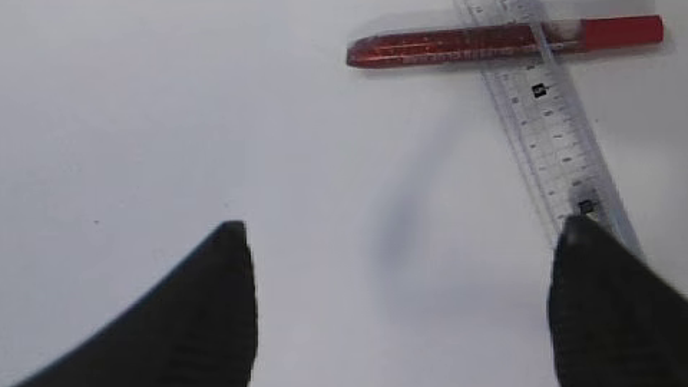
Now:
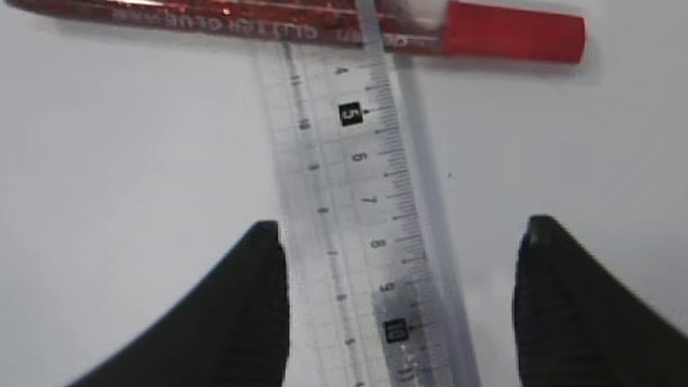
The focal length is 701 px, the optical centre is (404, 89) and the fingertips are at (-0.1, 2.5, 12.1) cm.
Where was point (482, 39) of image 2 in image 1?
[604, 37]
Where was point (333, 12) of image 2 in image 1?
[519, 37]
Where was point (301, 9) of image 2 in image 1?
[502, 39]
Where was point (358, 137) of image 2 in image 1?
[545, 102]
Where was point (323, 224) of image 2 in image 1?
[534, 153]
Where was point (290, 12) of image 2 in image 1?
[496, 41]
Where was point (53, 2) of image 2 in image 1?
[372, 59]
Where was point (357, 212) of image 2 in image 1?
[552, 144]
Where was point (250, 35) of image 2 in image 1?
[476, 58]
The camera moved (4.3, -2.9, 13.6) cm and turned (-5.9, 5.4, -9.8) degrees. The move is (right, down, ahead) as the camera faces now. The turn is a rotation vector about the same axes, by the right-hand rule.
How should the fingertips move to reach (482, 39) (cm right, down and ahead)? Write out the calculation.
Same point in image 1: (604, 37)
Lens distortion: small
Without the rotation = (604, 37) rotated by (5.9, -5.4, 9.8) degrees = (548, -5)
Disparity in x = 548 - 482 = 66 px
Pixels from centre = 548 - 404 = 144 px
Depth = (focal length · move right - pixels from centre · move ahead) / disparity = (701 · 4.3 - 144 · 13.6) / 66 = (3014.3 - 1958.4) / 66 = 1055.9 / 66 = 16.0 cm
Right of the camera = (x - centre x) · depth / focal length = (482 - 404) · 16.0 / 701 = 1.8 cm
Down from the camera = (y - centre y) · depth / focal length = (39 - 89) · 16.0 / 701 = -1.1 cm
From the fingertips = (right, down, depth) - fingertips = (1.8, -1.1, 16.0) - (-0.1, 2.5, 12.1) = (1.9, -3.6, 3.9) cm
Is that point where the fingertips would close? no
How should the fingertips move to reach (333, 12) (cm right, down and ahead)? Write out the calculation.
Same point in image 1: (519, 37)
Lens distortion: small
Without the rotation = (519, 37) rotated by (5.9, -5.4, 9.8) degrees = (466, -20)
Disparity in x = 466 - 333 = 133 px
Pixels from centre = 466 - 404 = 62 px
Depth = (focal length · move right - pixels from centre · move ahead) / disparity = (701 · 4.3 - 62 · 13.6) / 133 = (3014.3 - 843.2) / 133 = 2171.1 / 133 = 16.3 cm
Right of the camera = (x - centre x) · depth / focal length = (333 - 404) · 16.3 / 701 = -1.7 cm
Down from the camera = (y - centre y) · depth / focal length = (12 - 89) · 16.3 / 701 = -1.8 cm
From the fingertips = (right, down, depth) - fingertips = (-1.7, -1.8, 16.3) - (-0.1, 2.5, 12.1) = (-1.6, -4.3, 4.2) cm
Is that point where the fingertips would close? no
